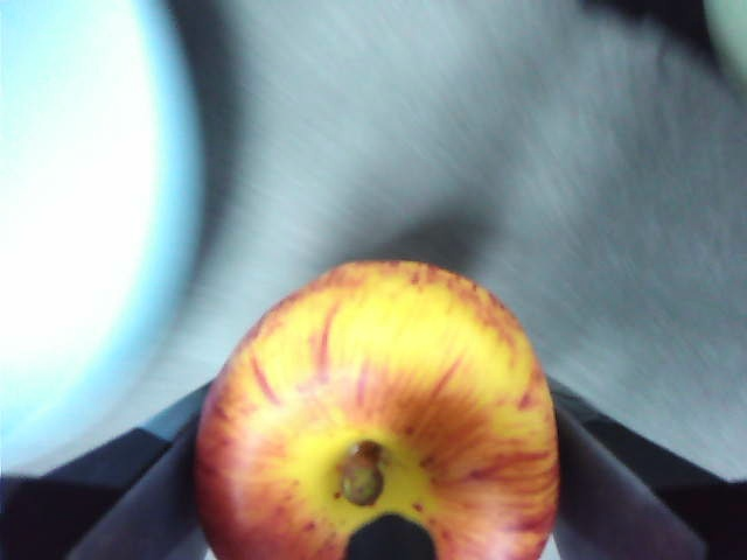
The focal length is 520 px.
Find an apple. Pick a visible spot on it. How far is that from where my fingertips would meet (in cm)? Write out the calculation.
Where the fingertips would meet: pixel (382, 379), depth ≈ 13.4 cm
Apple: pixel (388, 391), depth ≈ 8.3 cm
Forward = object depth − fingertip depth = 8.3 − 13.4 = -5.1 cm
Right of the fingertips ≈ 0.1 cm
Down from the fingertips ≈ -0.8 cm
Straight-line distance = √(forward² + right² + down²) = √((-5.1)² + 0.1² + (-0.8)²) = 5.2 cm
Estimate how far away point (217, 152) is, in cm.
16.0
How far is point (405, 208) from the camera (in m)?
0.162
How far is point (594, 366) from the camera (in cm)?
16.8
